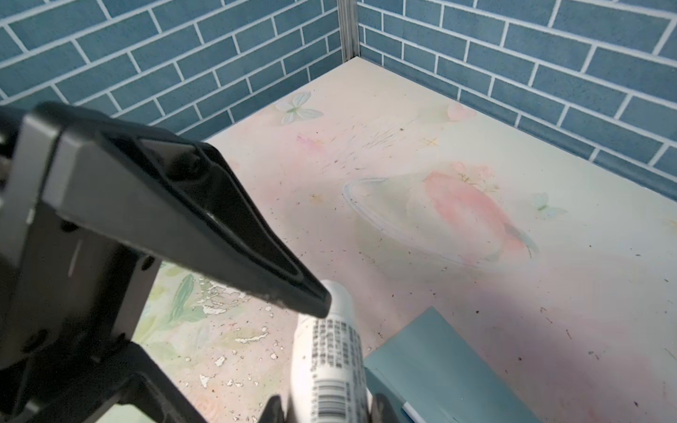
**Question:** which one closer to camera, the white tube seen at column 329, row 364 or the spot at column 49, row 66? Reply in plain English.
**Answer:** The nearer one is the white tube seen at column 329, row 364.

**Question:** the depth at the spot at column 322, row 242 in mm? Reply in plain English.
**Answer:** Around 451 mm.

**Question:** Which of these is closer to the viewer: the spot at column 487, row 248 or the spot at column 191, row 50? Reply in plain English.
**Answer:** The spot at column 487, row 248 is nearer the lens.

